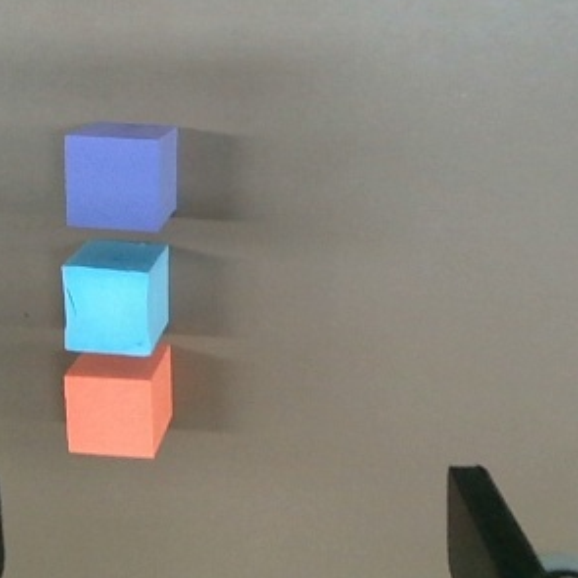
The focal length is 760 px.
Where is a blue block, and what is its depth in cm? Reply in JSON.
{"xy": [116, 281], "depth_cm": 50.2}
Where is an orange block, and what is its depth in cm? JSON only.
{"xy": [120, 402], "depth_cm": 52.6}
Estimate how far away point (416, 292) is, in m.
0.545
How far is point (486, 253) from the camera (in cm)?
53.2
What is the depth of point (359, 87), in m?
0.511
